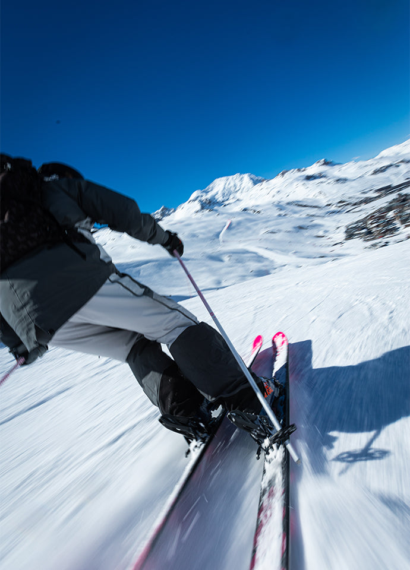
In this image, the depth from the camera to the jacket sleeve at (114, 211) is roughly 125 cm.
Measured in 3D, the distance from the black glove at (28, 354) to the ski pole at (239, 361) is 82 cm.
